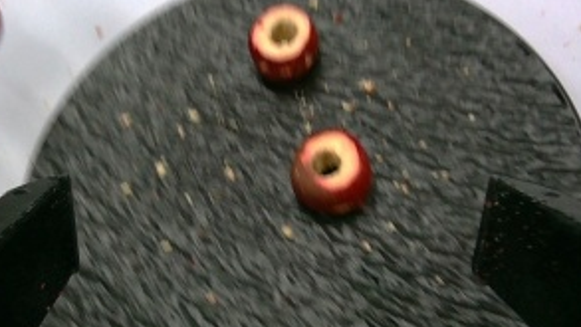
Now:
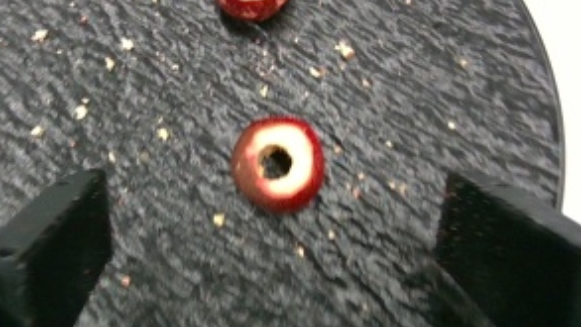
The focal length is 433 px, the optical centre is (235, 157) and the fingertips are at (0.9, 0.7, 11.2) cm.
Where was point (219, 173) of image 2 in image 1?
[281, 195]
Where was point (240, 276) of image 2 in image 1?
[314, 280]
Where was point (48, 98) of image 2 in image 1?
[135, 167]
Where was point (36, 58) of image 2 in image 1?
[123, 141]
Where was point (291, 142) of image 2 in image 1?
[337, 143]
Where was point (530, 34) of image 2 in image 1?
[514, 40]
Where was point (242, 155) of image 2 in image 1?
[299, 162]
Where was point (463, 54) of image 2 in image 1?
[463, 67]
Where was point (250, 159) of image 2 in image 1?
[306, 164]
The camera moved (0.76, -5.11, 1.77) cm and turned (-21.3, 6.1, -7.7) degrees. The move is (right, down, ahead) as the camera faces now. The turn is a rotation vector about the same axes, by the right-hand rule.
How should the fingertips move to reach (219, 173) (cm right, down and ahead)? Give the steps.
In image 1: (281, 195)
Lens distortion: small
Corrected for the turn = (281, 195) rotated by (21.3, -6.1, 7.7) degrees = (241, 34)
Shift in y = 34 - 173 = -139 px
Pixels from centre = 34 - 157 = -123 px
Depth = (focal length * move down - pixels from centre * move ahead) / shift = (433 * (-5.11) - (-123) * 1.77) / (-139) = (-2212.63 - (-217.71)) / (-139) = -1994.92 / (-139) = 14.4 cm
Right of the camera = (x - centre x) * depth / focal length = (219 - 235) * 14.4 / 433 = -0.5 cm
Down from the camera = (y - centre y) * depth / focal length = (173 - 157) * 14.4 / 433 = 0.5 cm
From the fingertips = (right, down, depth) - fingertips = (-0.5, 0.5, 14.4) - (0.9, 0.7, 11.2) = (-1.4, -0.2, 3.2) cm
Is that point where the fingertips would close? no
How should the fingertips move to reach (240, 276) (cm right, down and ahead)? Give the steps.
In image 1: (314, 280)
Lens distortion: small
Corrected for the turn = (314, 280) rotated by (21.3, -6.1, 7.7) degrees = (259, 122)
Shift in y = 122 - 276 = -154 px
Pixels from centre = 122 - 157 = -35 px
Depth = (focal length * move down - pixels from centre * move ahead) / shift = (433 * (-5.11) - (-35) * 1.77) / (-154) = (-2212.63 - (-61.95)) / (-154) = -2150.68 / (-154) = 14.0 cm
Right of the camera = (x - centre x) * depth / focal length = (240 - 235) * 14.0 / 433 = 0.2 cm
Down from the camera = (y - centre y) * depth / focal length = (276 - 157) * 14.0 / 433 = 3.8 cm
From the fingertips = (right, down, depth) - fingertips = (0.2, 3.8, 14.0) - (0.9, 0.7, 11.2) = (-0.7, 3.1, 2.8) cm
Is that point where the fingertips would close? no
